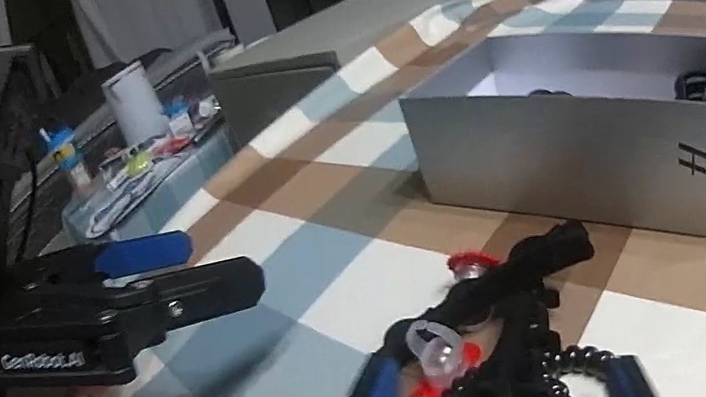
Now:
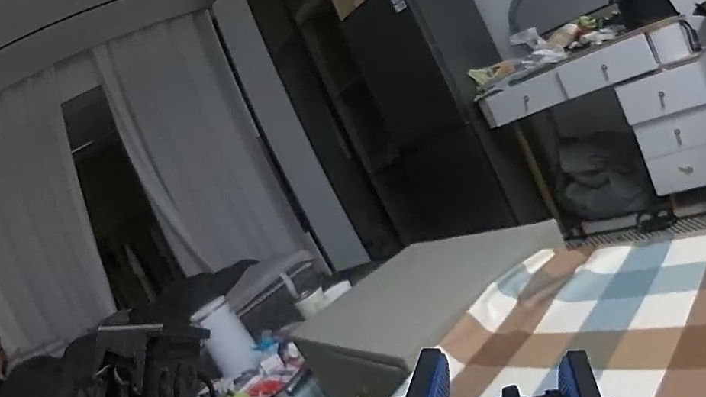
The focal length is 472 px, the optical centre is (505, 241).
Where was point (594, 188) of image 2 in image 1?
hidden
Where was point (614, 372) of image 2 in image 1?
hidden
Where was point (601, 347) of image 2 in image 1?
hidden
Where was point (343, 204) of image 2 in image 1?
out of view
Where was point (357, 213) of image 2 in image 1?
[281, 9]
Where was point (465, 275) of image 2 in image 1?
[406, 4]
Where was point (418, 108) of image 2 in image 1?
out of view
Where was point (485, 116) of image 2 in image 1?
out of view
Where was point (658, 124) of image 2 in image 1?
out of view
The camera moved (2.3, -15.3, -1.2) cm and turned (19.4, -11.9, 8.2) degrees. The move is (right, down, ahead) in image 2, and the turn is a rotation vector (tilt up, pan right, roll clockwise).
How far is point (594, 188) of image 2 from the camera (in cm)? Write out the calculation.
In image 1: hidden, so can't triangulate
Depth by eye ≈ 204.5 cm
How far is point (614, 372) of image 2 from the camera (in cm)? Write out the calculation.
In image 1: hidden, so can't triangulate
Depth by eye ≈ 42.0 cm
